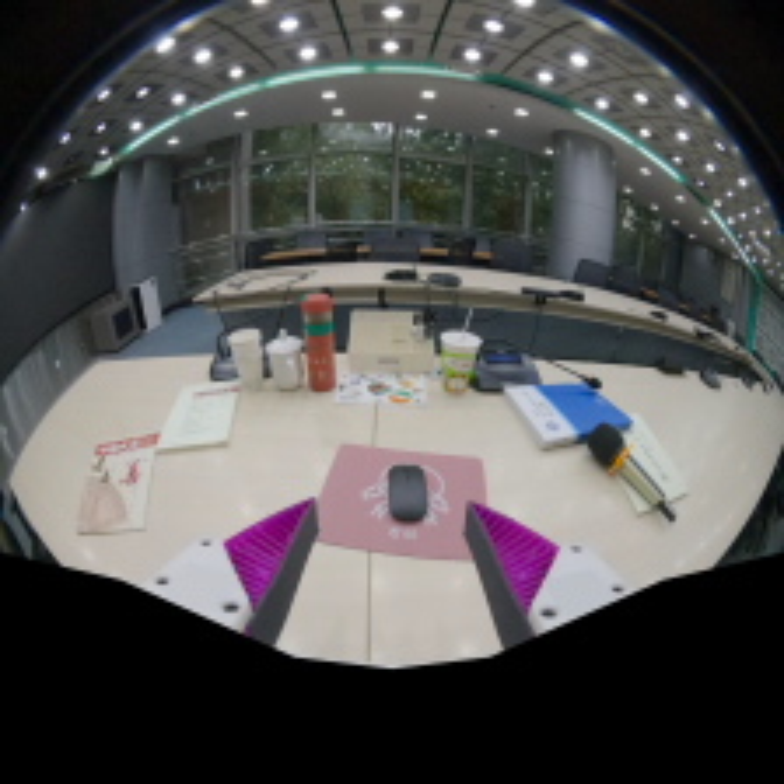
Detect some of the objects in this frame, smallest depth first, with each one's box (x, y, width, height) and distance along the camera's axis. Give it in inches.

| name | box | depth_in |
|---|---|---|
| pink mouse pad | [318, 444, 168, 116] | 17.6 |
| black computer mouse | [388, 466, 39, 56] | 17.9 |
| black microphone | [588, 424, 88, 98] | 18.5 |
| paper booklet | [158, 382, 80, 70] | 23.5 |
| blue book | [504, 385, 126, 63] | 23.9 |
| red thermos bottle | [301, 294, 35, 98] | 24.3 |
| green and white cup | [441, 332, 42, 64] | 25.3 |
| white paper cup | [228, 329, 34, 63] | 25.3 |
| white ceramic mug | [266, 329, 38, 63] | 25.8 |
| paper booklet | [336, 371, 91, 35] | 28.7 |
| beige box | [346, 308, 88, 66] | 31.9 |
| black microphone | [522, 287, 62, 17] | 68.1 |

